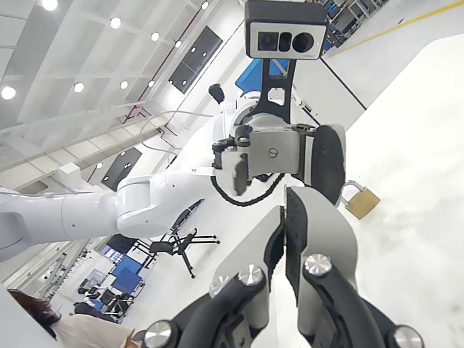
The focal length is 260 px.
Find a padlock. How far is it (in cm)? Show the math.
Pixel: (362, 202)
Endpoints: (347, 209), (366, 188)
Size in the image = √((366 - 347)² + (209 - 188)²) = 28 px
Actual size ≈ 4.2 cm
Distance = focal length · actual size / size in the image = 260 · 4.2 / 28 = 39.0 cm
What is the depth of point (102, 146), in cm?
576.9
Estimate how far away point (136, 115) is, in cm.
625.2
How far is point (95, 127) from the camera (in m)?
5.851
